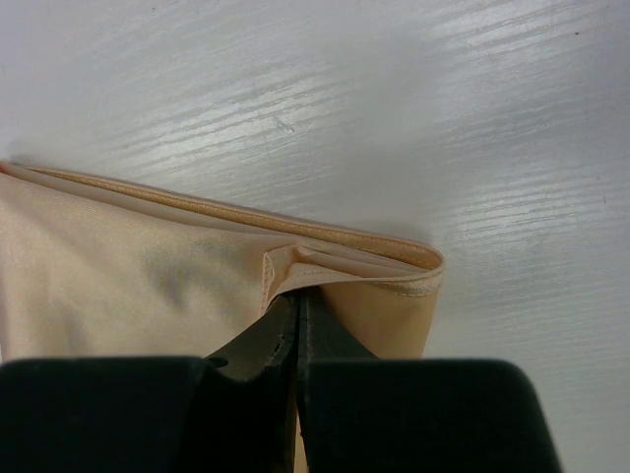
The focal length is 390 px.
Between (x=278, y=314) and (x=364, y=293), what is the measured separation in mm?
45

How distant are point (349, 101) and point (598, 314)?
118 mm

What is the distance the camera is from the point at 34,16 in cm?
13.1

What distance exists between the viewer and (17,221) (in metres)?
0.16

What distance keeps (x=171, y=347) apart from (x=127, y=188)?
0.239 feet

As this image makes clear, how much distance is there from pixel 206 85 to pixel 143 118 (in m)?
0.03

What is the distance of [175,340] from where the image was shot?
17.2 cm

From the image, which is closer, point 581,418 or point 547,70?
point 547,70

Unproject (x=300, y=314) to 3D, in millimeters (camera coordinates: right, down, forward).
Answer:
(-4, 21, 108)

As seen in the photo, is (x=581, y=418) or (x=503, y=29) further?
(x=581, y=418)

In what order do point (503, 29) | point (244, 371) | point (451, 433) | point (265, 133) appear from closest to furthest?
point (451, 433)
point (244, 371)
point (503, 29)
point (265, 133)

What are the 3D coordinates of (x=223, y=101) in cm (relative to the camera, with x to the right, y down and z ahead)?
(-3.2, -4.7, 13.2)

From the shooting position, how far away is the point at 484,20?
0.370 ft

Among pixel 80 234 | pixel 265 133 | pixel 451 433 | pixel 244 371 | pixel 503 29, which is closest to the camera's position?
pixel 451 433

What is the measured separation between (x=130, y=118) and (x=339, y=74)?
0.08 metres

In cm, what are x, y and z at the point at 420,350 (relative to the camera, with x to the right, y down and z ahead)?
(4.1, 4.4, 15.3)

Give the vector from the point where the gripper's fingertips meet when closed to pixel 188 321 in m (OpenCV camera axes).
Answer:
(-0.050, 0.016, 0.017)

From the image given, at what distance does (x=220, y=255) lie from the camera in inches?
5.91

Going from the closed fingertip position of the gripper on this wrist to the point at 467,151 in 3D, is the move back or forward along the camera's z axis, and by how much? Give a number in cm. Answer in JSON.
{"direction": "back", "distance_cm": 2.2}

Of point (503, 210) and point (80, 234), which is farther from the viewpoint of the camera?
point (80, 234)

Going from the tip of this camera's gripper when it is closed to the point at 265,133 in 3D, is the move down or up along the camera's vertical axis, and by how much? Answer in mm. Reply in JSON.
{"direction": "up", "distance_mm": 56}

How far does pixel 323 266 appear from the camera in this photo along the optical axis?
0.14 meters

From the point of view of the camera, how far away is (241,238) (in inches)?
5.76

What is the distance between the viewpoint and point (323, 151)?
0.13 m

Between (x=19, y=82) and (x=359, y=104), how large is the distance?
0.407ft

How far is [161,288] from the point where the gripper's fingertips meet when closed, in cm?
6.1

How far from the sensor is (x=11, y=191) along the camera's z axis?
154 mm
